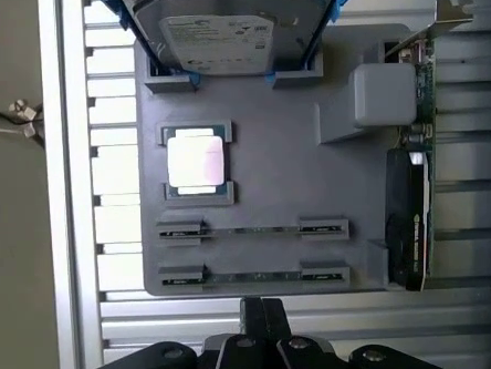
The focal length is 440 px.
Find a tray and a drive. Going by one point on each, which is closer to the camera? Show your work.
Tray: at (262, 187), depth: about 34.5 cm
Drive: at (212, 33), depth: about 24.4 cm
Compare the depths: 24.4 < 34.5
Closer: drive
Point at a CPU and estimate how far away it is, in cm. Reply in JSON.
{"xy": [197, 160], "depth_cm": 33.0}
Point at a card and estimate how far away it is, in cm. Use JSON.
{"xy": [410, 221], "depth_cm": 27.2}
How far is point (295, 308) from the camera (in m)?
0.36
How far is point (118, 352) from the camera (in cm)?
36.2
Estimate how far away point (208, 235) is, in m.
0.32
